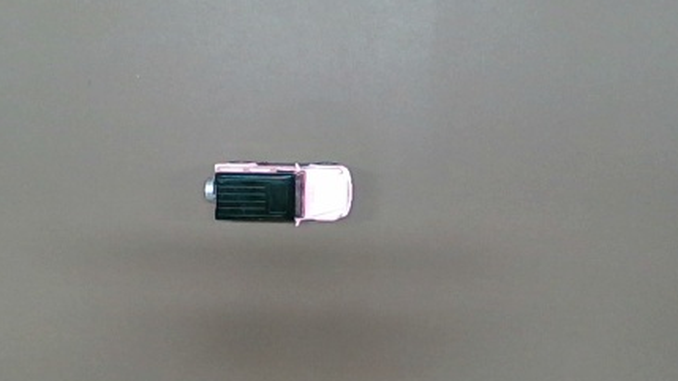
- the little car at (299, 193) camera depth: 54.2 centimeters.
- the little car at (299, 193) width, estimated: 5.1 centimeters.
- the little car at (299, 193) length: 13.0 centimeters.
